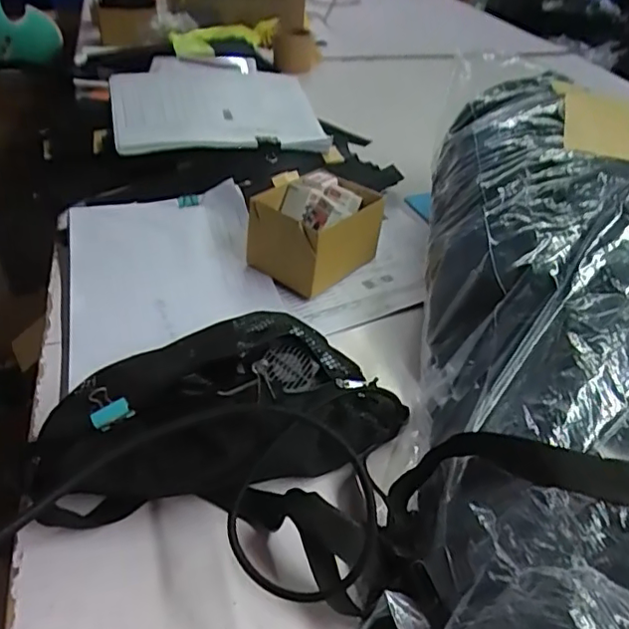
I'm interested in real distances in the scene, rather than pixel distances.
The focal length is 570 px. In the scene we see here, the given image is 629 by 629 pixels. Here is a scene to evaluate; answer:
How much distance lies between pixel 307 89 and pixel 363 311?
1.848ft

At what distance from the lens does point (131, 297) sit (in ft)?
1.968

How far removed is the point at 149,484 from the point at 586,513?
0.277m

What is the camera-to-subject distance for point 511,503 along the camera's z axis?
351 mm

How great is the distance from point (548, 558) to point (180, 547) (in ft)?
0.804

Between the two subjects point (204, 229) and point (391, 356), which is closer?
point (391, 356)

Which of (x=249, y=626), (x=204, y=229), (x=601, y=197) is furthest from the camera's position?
(x=204, y=229)

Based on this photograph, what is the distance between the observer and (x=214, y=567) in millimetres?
398

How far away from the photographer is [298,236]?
60.8 centimetres

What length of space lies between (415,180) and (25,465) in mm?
637

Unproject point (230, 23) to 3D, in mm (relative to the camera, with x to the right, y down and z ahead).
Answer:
(-223, -772, 1522)

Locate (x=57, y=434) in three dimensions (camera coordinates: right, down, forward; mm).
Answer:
(-184, 86, 411)

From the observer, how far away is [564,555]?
1.005ft

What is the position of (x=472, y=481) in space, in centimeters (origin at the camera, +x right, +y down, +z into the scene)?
(10.5, 11.1, 38.3)

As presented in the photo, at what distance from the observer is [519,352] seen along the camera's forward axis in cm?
43.4

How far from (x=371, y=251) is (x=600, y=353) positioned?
33.3 cm

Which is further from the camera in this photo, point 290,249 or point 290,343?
point 290,249

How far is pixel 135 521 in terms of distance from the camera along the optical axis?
42.0 cm

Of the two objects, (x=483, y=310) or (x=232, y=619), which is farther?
(x=483, y=310)

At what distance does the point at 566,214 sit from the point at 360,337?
224mm

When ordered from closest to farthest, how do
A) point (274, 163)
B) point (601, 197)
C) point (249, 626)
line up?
1. point (249, 626)
2. point (601, 197)
3. point (274, 163)

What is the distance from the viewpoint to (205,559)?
40.1 centimetres

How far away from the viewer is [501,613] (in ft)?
0.970
